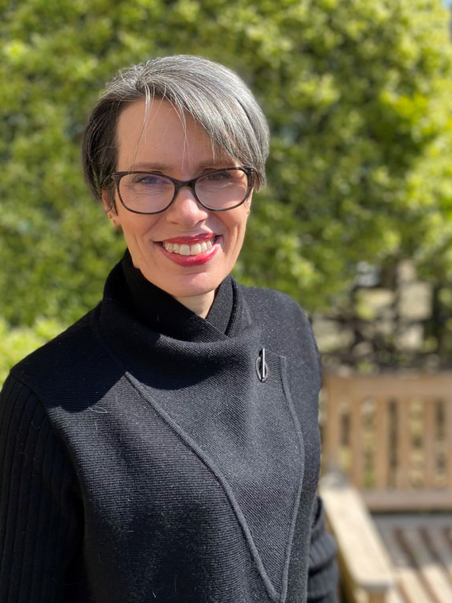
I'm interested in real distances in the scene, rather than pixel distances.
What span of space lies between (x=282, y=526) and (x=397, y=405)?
261 centimetres

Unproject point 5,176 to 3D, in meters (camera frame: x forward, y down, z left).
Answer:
(2.98, -0.55, 0.97)

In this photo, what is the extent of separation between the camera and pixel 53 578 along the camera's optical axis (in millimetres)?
1121

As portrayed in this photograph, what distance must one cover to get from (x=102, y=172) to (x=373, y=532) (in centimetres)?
221

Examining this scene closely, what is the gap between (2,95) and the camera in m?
2.88

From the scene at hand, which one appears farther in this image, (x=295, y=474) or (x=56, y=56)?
(x=56, y=56)

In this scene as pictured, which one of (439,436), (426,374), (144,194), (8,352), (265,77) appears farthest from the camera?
(439,436)

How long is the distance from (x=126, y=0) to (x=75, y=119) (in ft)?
1.83

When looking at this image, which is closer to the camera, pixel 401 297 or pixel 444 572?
pixel 444 572

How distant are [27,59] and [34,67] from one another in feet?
0.14

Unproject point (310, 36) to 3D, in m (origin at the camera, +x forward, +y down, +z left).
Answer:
(2.93, -1.16, -0.37)

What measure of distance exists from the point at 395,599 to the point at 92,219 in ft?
6.85

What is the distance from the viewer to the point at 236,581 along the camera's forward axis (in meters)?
1.15

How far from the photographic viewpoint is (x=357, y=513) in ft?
10.00

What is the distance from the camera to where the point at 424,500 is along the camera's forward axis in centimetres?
370

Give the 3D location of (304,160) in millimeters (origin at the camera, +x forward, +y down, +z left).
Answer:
(3040, -631, -352)

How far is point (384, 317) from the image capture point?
4135 mm

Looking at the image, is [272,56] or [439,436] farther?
[439,436]

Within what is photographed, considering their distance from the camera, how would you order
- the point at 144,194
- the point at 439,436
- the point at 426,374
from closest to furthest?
the point at 144,194, the point at 426,374, the point at 439,436

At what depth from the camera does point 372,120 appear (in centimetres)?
313

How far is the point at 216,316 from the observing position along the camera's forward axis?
126 cm

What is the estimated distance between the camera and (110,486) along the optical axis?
41.9 inches

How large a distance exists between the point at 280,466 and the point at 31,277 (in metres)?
2.04
